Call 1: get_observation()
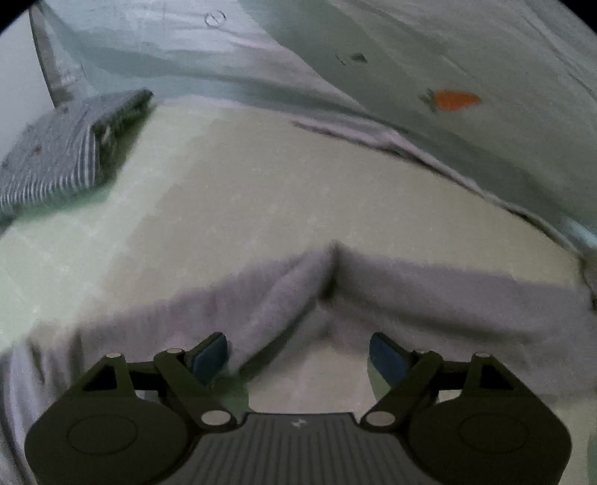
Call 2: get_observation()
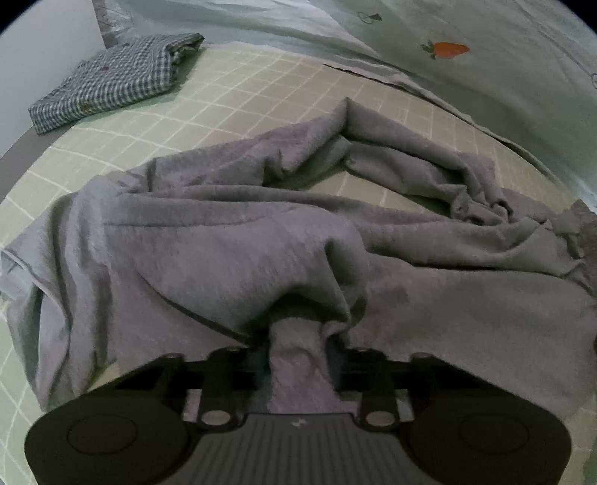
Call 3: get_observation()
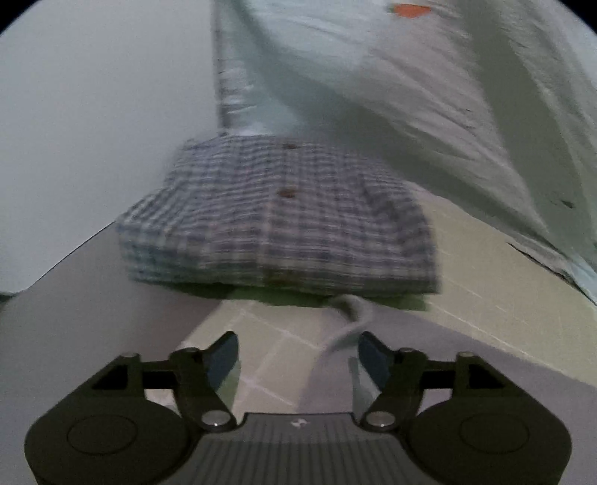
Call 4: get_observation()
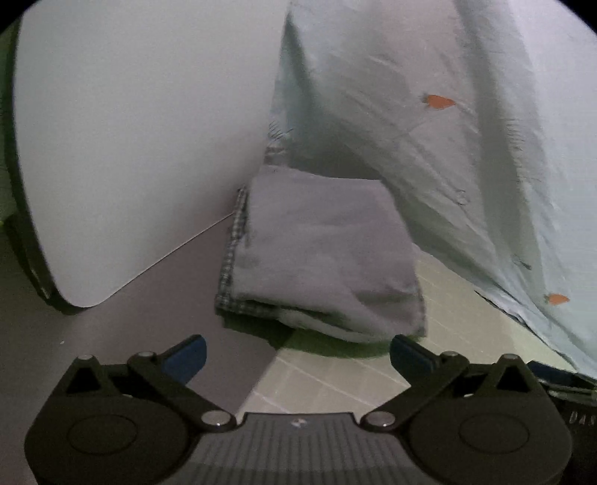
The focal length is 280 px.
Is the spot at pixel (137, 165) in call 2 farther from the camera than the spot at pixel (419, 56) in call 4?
no
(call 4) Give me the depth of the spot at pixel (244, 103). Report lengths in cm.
33.5
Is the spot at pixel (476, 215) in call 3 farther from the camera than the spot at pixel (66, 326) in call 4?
yes
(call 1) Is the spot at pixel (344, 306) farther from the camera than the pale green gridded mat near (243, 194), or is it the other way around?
pale green gridded mat near (243, 194)
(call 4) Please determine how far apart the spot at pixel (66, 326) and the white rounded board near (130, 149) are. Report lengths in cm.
18.0
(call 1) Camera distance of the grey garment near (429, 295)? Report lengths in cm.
16.9
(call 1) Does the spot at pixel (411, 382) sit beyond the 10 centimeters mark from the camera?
no
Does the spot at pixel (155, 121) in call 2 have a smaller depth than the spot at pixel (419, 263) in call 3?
no
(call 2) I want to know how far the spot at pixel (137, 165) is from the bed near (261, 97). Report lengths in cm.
18.1
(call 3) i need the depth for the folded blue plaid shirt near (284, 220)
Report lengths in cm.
22.3
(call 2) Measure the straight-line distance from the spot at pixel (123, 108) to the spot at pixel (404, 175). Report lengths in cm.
37.9
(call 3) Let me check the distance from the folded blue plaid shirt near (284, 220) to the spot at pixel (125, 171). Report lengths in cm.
22.7
